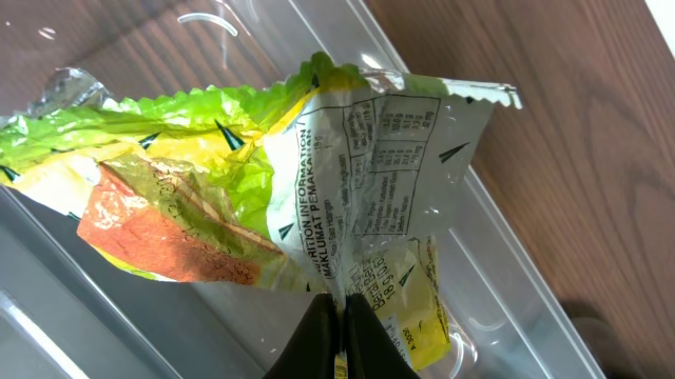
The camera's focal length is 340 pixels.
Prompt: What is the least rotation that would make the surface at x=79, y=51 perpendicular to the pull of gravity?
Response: 0°.

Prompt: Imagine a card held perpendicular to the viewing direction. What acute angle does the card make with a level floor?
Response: 15°.

